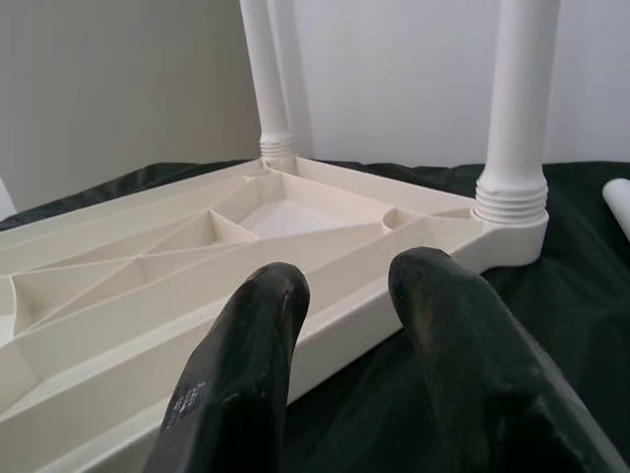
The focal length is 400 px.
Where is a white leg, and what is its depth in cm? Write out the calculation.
Pixel: (272, 112)
Opposite edges: (253, 80), (278, 76)
Span in pixels = sqrt((278 - 253)^2 + (80 - 76)^2) = 25 px
Actual span: about 2.8 cm
Distance = focal length * actual span / span in pixels = 400 * 2.8 / 25 = 44.8 cm
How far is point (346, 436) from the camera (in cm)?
16.1
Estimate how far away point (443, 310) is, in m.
0.071
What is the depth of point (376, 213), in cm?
30.6
